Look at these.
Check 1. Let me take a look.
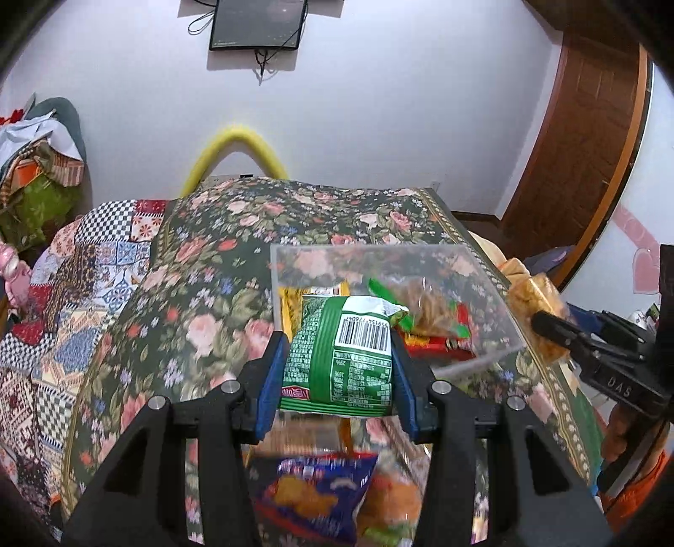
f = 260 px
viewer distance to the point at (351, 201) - 63 centimeters.
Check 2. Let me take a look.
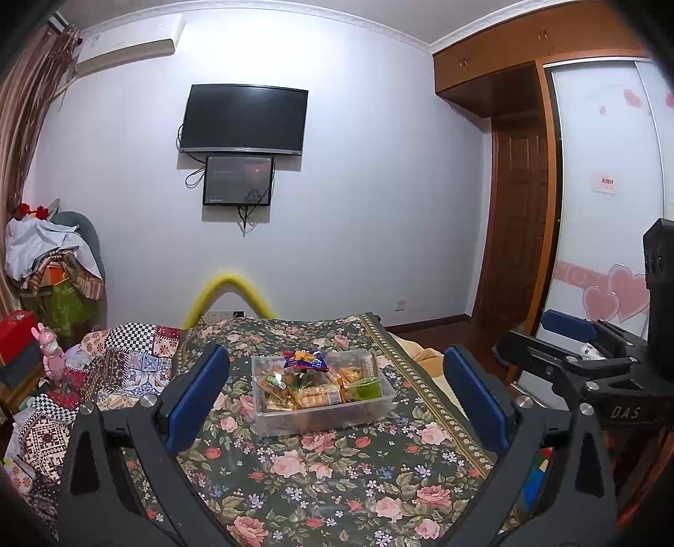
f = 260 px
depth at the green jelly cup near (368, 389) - 42 centimeters.
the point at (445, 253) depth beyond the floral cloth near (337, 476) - 172 centimeters.
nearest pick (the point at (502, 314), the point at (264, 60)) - The point at (264, 60).
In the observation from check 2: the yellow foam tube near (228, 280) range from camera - 144 centimeters.
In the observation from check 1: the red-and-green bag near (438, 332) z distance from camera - 24 centimeters.
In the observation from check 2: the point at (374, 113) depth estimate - 151 centimeters.
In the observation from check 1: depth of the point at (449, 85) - 110 centimeters.
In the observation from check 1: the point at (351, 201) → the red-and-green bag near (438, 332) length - 46 centimeters.
